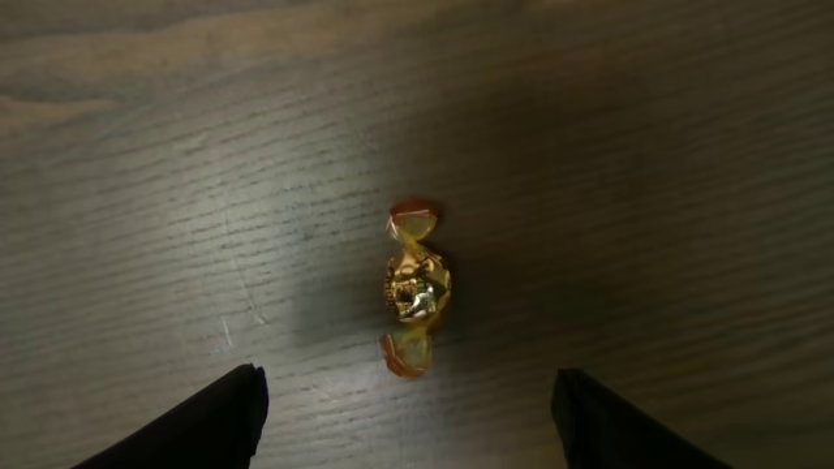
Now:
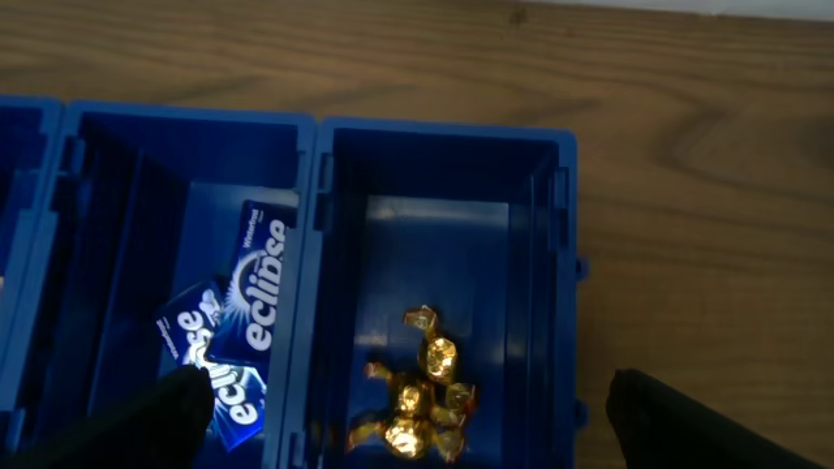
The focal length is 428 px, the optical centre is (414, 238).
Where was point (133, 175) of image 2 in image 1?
out of view
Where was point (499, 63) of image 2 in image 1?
out of view
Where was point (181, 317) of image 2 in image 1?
out of view
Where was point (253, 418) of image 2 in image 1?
out of view
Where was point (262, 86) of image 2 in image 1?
out of view
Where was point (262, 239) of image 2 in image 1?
out of view
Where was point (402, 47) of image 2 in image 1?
out of view
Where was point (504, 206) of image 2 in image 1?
out of view
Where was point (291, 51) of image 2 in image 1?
out of view
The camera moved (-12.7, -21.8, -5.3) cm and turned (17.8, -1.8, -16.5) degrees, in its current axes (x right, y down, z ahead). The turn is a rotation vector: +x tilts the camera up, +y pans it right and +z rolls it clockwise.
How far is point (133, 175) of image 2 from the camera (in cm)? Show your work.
Match in image 1: out of view, so can't triangulate
Depth by eye ≈ 19.3 cm
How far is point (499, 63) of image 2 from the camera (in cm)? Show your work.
Match in image 1: out of view, so can't triangulate
Depth by eye ≈ 25.8 cm
